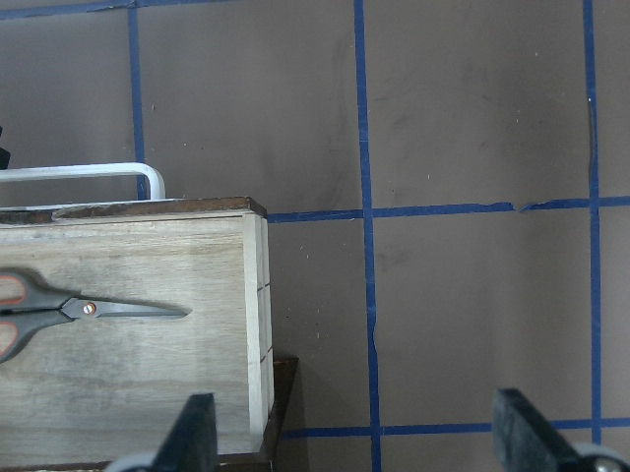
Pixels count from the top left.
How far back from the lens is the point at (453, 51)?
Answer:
47.2 cm
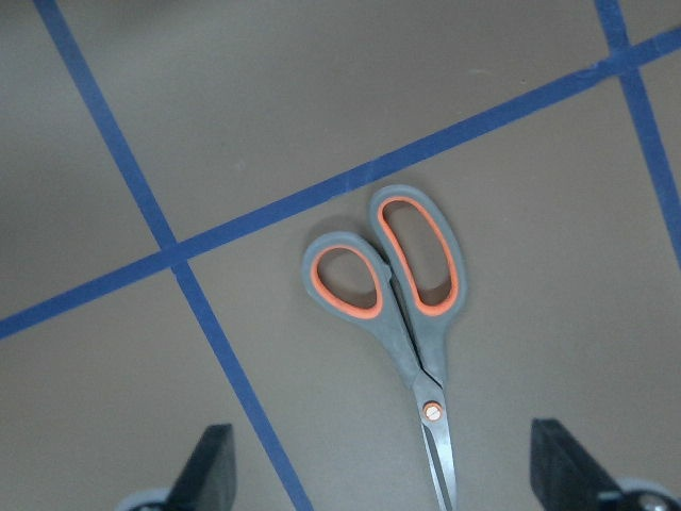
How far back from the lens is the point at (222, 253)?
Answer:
25.7 cm
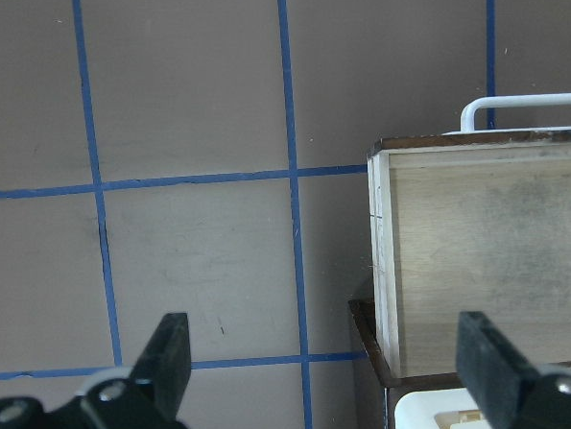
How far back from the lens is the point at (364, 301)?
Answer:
55.2 cm
